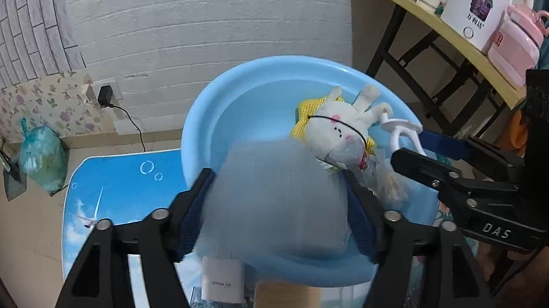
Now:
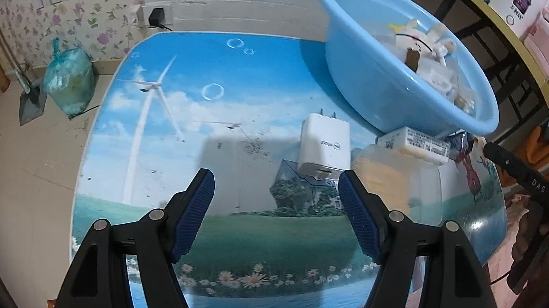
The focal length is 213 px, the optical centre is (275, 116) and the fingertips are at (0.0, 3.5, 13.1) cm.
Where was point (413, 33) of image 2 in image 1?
[333, 111]
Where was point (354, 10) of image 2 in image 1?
[256, 102]
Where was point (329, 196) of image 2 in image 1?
out of view
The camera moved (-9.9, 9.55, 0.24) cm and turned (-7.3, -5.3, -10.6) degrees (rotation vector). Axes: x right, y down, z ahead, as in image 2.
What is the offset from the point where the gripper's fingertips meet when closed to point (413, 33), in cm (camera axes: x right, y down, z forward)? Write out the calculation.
In image 1: (333, 111)
Lens distortion: too large to triangulate
Estimated depth ≈ 23.5 cm
Right of the camera ≈ 19.4 cm
Down from the camera ≈ -11.6 cm
From the fingertips = (right, down, depth) - fingertips = (19.4, -11.6, 23.5) - (0.0, 3.5, 13.1) = (19.4, -15.1, 10.4) cm
Between the fingers? no
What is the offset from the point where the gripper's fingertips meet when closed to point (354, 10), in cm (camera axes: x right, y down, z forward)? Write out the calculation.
In image 1: (256, 102)
Lens distortion: too large to triangulate
Estimated depth ≈ 25.3 cm
Right of the camera ≈ 10.9 cm
Down from the camera ≈ -14.6 cm
From the fingertips = (right, down, depth) - fingertips = (10.9, -14.6, 25.3) - (0.0, 3.5, 13.1) = (10.9, -18.1, 12.2) cm
Between the fingers? no
